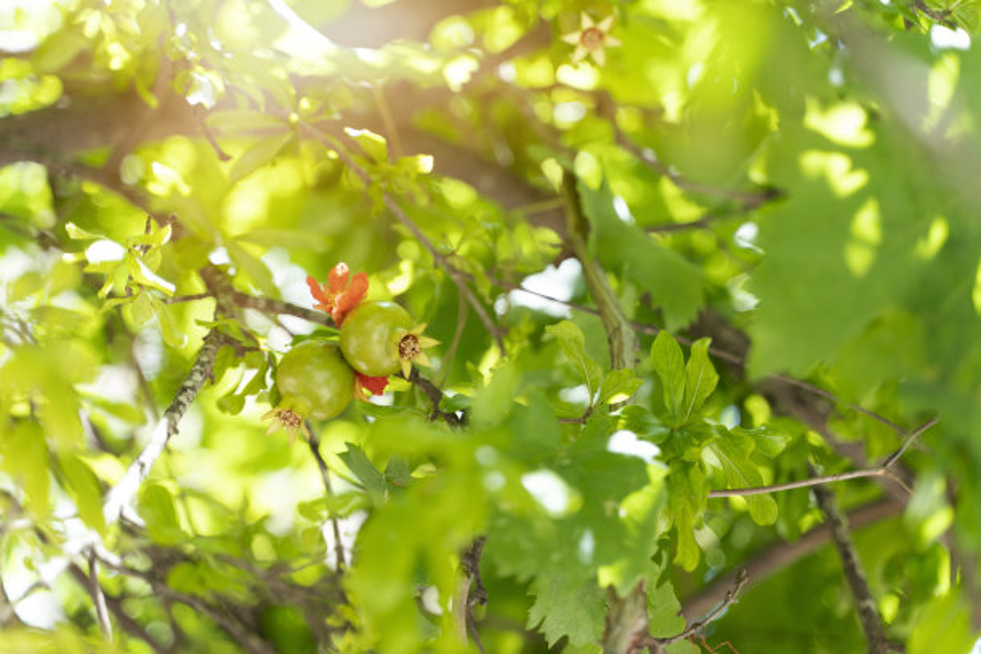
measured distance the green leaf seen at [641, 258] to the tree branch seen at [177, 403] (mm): 346
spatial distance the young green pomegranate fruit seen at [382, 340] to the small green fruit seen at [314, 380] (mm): 41
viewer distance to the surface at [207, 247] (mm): 629
